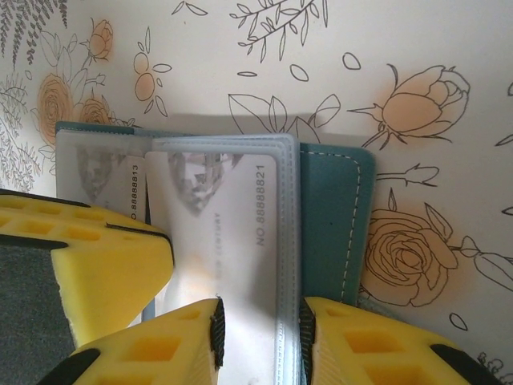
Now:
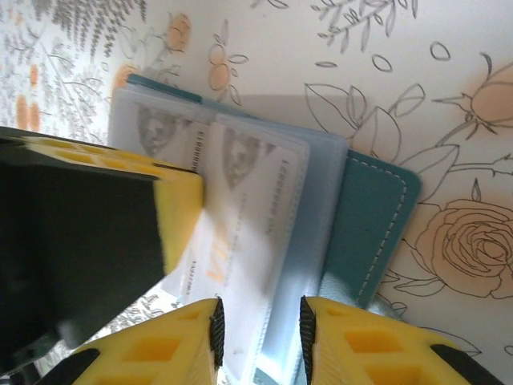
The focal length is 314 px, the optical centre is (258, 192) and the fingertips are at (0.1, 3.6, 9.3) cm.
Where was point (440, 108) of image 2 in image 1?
[355, 118]
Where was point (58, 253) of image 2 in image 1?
out of view
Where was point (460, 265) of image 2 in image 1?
[382, 275]
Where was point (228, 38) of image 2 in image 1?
[151, 46]
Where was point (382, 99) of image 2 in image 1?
[302, 110]
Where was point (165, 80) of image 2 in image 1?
[91, 90]
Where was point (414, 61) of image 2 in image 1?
[329, 71]
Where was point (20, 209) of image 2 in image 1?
out of view
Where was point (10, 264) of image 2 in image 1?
out of view
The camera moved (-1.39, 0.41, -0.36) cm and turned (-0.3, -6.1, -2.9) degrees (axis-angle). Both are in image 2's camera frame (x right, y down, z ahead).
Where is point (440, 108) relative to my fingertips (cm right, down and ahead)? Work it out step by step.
Same point in image 1: (355, 118)
Lens distortion: small
With the camera's turn undone = (355, 118) rotated by (0.3, 6.1, 2.9) degrees = (397, 119)
Shift in x = 397 - 440 = -43 px
Pixels from centre = 397 - 258 = 139 px
Depth = (focal length · move right - pixels from centre · move ahead) / shift = (314 · (-1.39) - 139 · (-0.36)) / (-43) = (-436.46 - (-50.04)) / (-43) = -386.42 / (-43) = 9.0 cm
Right of the camera = (x - centre x) · depth / focal length = (440 - 258) · 9.0 / 314 = 5.2 cm
Down from the camera = (y - centre y) · depth / focal length = (108 - 192) · 9.0 / 314 = -2.4 cm
Offset = (right, down, depth) - fingertips = (5.2, -2.4, 9.0) - (0.1, 3.6, 9.3) = (5.1, -6.0, -0.3) cm
Would closing now pinch that exact spot? no
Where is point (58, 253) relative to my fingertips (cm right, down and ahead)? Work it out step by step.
Same point in image 1: out of view, so can't triangulate
Estimated depth ≈ 8.1 cm
Right of the camera = (x - centre x) · depth / focal length = (58 - 258) · 8.1 / 314 = -5.2 cm
Down from the camera = (y - centre y) · depth / focal length = (253 - 192) · 8.1 / 314 = 1.6 cm
Offset = (right, down, depth) - fingertips = (-5.2, 1.6, 8.1) - (0.1, 3.6, 9.3) = (-5.3, -2.0, -1.2) cm
Would closing now pinch that exact spot? no
